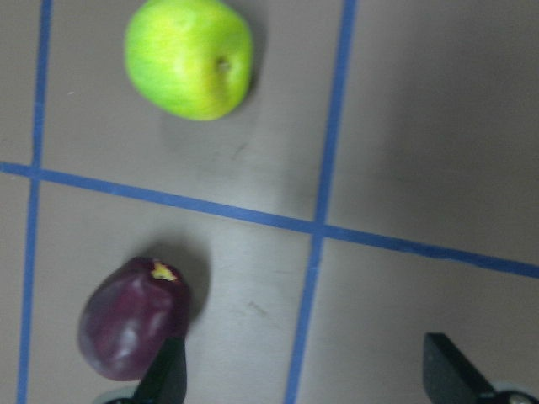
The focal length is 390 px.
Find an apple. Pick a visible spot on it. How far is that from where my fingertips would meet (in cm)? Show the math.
Where the fingertips would meet: at (302, 343), depth: about 16.0 cm
Apple: at (188, 46), depth: about 23.3 cm
Forward = object depth - fingertip depth = 23.3 - 16.0 = 7.3 cm
Right of the fingertips: about -6.2 cm
Down from the fingertips: about -15.1 cm
Total distance = sqrt(forward^2 + right^2 + down^2) = sqrt(7.3^2 + (-6.2)^2 + (-15.1)^2) = 17.9 cm
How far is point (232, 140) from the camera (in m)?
0.308
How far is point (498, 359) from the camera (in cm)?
30.5
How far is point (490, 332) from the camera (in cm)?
30.3
